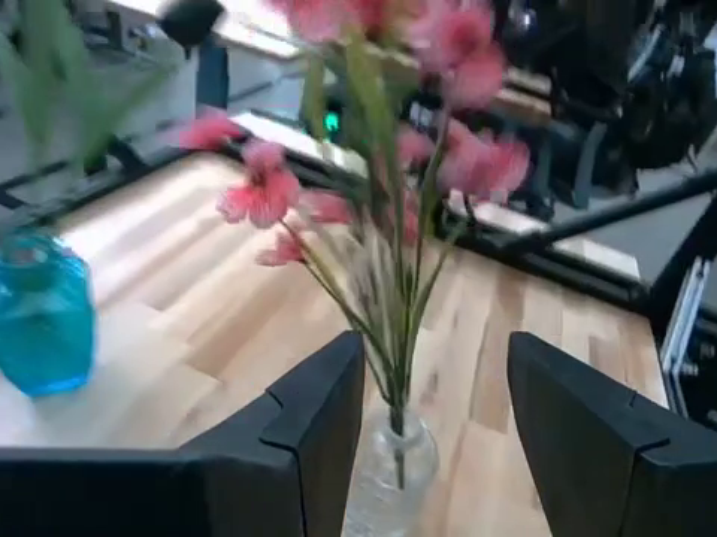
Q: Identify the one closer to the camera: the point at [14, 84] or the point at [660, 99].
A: point at [14, 84]
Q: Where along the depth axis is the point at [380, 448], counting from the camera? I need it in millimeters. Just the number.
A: 322
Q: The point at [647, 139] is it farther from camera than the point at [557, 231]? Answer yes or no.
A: Yes.
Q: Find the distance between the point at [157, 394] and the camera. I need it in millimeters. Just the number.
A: 423
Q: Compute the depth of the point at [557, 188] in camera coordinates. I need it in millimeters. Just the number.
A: 1798
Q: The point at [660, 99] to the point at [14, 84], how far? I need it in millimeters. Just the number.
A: 1721
